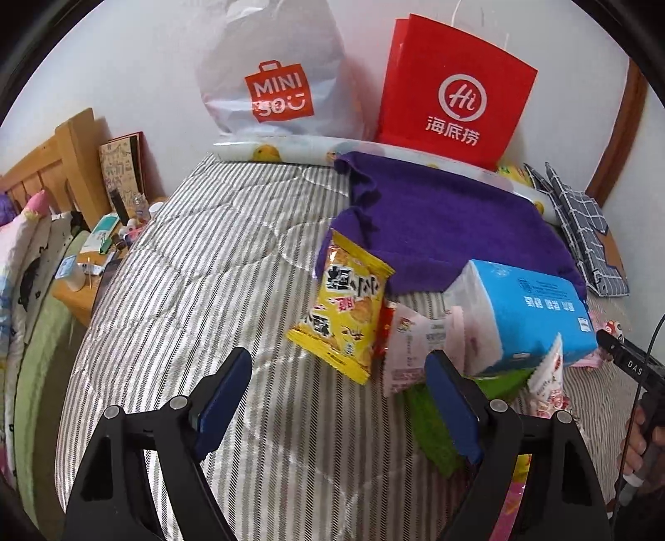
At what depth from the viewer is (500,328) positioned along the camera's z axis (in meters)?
0.143

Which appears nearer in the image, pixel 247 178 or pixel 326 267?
pixel 326 267

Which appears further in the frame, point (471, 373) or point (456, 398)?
point (471, 373)

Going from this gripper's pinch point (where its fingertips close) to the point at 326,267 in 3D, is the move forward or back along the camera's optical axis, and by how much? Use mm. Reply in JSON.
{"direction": "forward", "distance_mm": 21}

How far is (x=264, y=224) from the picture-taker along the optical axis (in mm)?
263

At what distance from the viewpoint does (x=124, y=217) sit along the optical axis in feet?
1.518

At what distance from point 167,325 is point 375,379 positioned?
0.558 ft

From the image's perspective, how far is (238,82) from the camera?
0.262 metres

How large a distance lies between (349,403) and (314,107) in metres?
0.358

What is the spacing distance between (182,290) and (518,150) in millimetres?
700

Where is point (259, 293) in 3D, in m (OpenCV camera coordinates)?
(-0.065, 0.008, 0.206)

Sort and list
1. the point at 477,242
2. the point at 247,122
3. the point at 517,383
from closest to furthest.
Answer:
the point at 517,383 < the point at 477,242 < the point at 247,122

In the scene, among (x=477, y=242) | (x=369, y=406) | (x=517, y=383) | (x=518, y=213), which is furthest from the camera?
(x=518, y=213)

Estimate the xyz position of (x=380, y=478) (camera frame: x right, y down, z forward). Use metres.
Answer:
(0.028, 0.124, 0.127)

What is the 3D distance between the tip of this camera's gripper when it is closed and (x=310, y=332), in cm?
4.7

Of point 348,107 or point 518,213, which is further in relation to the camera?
point 518,213

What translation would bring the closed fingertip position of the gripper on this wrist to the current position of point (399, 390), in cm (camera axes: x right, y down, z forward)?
(3.7, 2.8, 0.8)

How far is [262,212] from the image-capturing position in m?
0.274

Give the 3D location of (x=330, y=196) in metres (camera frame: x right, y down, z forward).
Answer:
(-0.009, -0.109, 0.307)

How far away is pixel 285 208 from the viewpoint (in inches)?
11.08

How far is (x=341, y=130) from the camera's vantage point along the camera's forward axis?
1.108 ft

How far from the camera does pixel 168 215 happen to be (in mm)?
254

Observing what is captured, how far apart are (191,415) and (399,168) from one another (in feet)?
1.184

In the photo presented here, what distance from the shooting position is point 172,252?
0.728 ft

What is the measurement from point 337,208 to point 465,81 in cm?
29.9

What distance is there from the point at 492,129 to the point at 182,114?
634 millimetres

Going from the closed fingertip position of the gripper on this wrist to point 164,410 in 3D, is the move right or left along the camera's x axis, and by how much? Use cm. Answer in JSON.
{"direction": "left", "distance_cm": 5.6}
